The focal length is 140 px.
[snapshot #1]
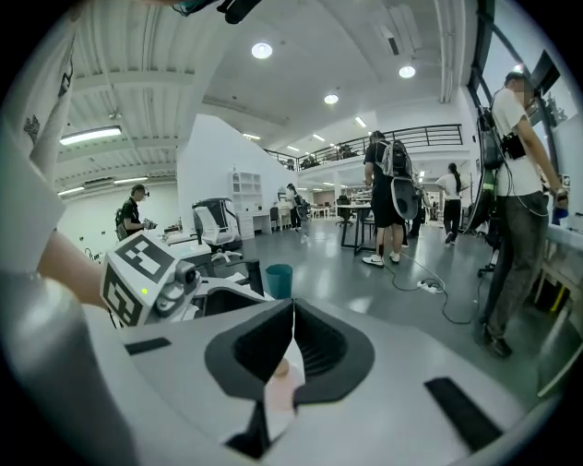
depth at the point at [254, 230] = 4.38 metres
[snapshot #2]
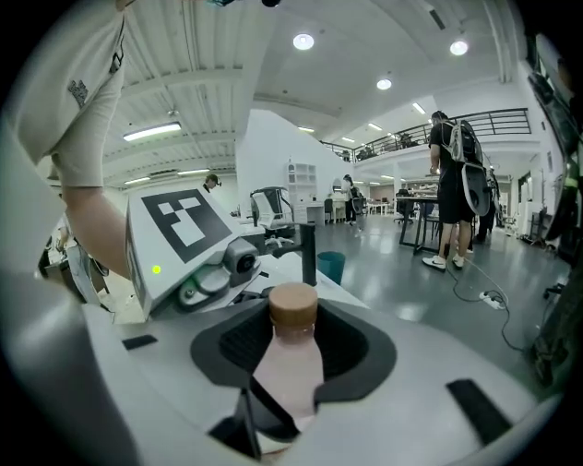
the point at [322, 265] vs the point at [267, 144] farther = the point at [267, 144]
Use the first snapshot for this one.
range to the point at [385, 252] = 2.09 metres
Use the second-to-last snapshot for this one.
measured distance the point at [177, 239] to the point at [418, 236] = 4.86 metres
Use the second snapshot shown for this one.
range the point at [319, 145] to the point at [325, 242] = 3.77 metres
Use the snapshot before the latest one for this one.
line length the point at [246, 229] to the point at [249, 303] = 3.84 metres
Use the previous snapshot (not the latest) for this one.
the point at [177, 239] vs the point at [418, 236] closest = the point at [177, 239]
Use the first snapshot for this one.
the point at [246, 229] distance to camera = 3.82 metres
